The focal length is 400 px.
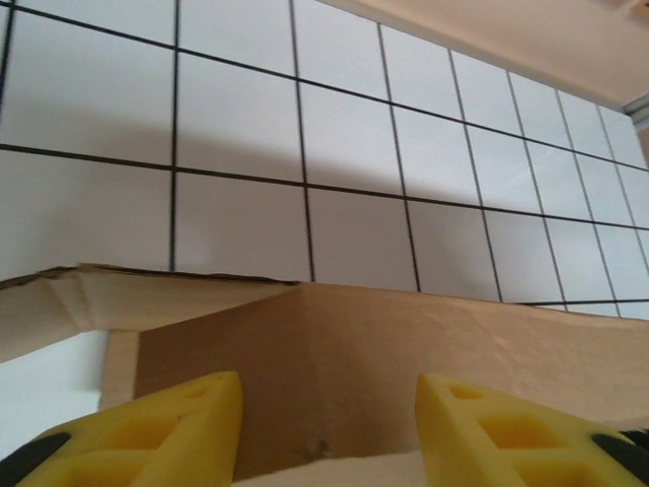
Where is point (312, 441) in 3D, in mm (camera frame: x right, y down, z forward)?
(-2, 46, 93)

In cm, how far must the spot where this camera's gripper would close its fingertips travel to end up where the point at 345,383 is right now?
1.2

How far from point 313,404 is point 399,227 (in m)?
0.27

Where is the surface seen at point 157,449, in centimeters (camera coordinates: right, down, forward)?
(-2.5, 3.1, 6.0)

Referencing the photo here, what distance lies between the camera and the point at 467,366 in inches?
5.02

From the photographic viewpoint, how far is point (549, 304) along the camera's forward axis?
417mm

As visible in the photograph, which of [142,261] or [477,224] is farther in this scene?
[477,224]

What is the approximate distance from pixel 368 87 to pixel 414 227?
143 millimetres

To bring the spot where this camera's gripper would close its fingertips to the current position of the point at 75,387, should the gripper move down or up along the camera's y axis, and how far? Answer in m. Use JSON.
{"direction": "down", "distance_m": 0.042}

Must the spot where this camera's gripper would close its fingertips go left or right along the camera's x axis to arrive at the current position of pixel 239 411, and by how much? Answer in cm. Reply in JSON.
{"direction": "left", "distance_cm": 2.1}

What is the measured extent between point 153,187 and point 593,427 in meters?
0.26

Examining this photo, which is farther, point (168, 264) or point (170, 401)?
point (168, 264)

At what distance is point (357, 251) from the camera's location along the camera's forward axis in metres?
0.33

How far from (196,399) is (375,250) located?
10.51 inches

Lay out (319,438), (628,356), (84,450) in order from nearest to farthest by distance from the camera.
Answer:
(84,450), (319,438), (628,356)

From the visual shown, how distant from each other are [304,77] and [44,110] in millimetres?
199

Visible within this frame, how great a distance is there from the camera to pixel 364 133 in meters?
0.36

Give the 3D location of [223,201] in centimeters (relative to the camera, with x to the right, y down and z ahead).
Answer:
(-7.0, -3.2, 28.5)

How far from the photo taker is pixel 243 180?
297mm

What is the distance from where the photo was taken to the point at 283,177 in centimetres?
31.3

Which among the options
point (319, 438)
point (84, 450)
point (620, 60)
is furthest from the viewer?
point (620, 60)

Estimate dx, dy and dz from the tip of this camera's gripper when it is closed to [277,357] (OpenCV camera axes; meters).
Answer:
(-0.013, -0.005, 0.011)

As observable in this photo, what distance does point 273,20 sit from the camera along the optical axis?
35.3cm

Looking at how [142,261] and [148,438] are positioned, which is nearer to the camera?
[148,438]

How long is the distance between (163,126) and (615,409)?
0.974 feet

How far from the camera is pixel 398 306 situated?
0.13 meters

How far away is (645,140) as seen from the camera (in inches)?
25.43
